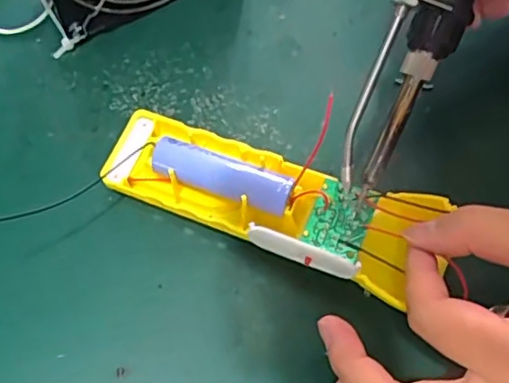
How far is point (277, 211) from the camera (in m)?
0.249
